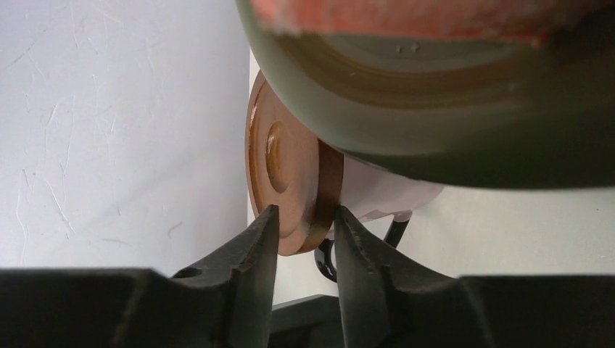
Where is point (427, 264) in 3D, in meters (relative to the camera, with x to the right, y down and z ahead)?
(0.079, 0.060, 0.209)

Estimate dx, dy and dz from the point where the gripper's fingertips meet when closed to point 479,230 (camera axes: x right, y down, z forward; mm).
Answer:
(97, 15, 25)

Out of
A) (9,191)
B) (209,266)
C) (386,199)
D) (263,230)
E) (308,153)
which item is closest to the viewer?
(209,266)

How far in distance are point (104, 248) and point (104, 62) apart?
30.4 centimetres

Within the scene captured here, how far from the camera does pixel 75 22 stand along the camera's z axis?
426mm

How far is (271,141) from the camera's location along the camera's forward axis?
180 mm

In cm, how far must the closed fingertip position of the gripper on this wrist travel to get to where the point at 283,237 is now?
2.7

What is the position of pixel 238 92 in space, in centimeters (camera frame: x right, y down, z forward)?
(-12.8, -14.5, 55.4)

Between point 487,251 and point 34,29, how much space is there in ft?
1.870

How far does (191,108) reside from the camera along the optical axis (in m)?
0.527

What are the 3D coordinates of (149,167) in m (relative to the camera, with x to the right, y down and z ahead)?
(-0.271, -0.012, 0.523)

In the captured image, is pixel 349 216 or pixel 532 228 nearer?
pixel 349 216

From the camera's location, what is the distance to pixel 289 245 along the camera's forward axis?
0.527 ft

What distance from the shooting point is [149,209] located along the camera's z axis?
544 millimetres

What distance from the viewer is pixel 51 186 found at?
0.468 metres

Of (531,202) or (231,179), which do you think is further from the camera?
(231,179)

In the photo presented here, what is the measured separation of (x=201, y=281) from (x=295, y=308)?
0.745 feet

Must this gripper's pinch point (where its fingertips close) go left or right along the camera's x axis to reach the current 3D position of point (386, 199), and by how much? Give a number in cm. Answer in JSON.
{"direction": "right", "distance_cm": 4.3}

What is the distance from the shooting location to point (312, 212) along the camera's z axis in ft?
0.462

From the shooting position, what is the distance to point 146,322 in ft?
0.103

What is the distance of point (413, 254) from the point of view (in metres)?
0.219

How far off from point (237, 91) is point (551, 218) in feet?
1.654

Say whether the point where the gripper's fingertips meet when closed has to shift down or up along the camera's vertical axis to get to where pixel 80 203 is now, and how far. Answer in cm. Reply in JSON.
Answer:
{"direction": "down", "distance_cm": 3.0}

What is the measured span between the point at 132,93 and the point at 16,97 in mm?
139

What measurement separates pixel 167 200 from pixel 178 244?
3.67 inches

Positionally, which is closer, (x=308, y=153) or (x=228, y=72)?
(x=308, y=153)

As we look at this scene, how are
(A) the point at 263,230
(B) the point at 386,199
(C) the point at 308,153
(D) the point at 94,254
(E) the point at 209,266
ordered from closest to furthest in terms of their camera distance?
(E) the point at 209,266 < (A) the point at 263,230 < (C) the point at 308,153 < (B) the point at 386,199 < (D) the point at 94,254
